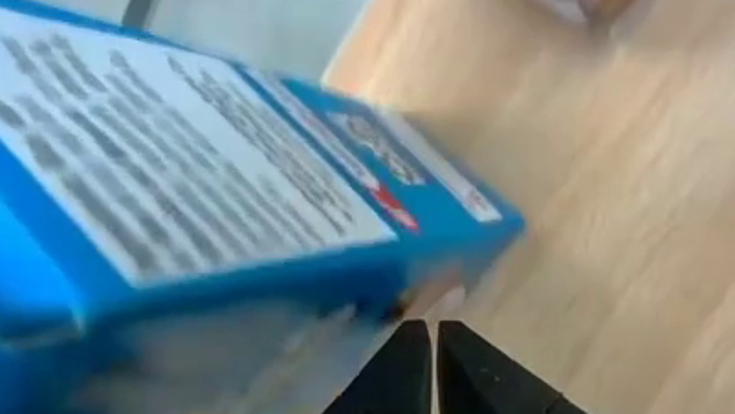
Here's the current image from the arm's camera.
Input: From where the camera stands, is the spot at pixel x=413, y=370 or the spot at pixel x=618, y=235 closer?
a. the spot at pixel x=413, y=370 b. the spot at pixel x=618, y=235
Output: a
Input: Report the depth value at the spot at pixel x=479, y=121.
a. 15cm b. 63cm c. 30cm d. 131cm
Output: a
Input: Which object, the spot at pixel x=446, y=341 or the spot at pixel x=389, y=145, has more distance to the camera?
a. the spot at pixel x=446, y=341 b. the spot at pixel x=389, y=145
Output: b
Input: What is the distance between the camera and the spot at pixel x=380, y=35?
a. 16cm b. 23cm
Output: a
Input: i need the depth for the spot at pixel x=453, y=361
a. 2cm b. 5cm c. 9cm
Output: c
Input: Length of the straight line joining the spot at pixel x=479, y=121 and the spot at pixel x=618, y=235?
a. 4cm b. 2cm
Output: a
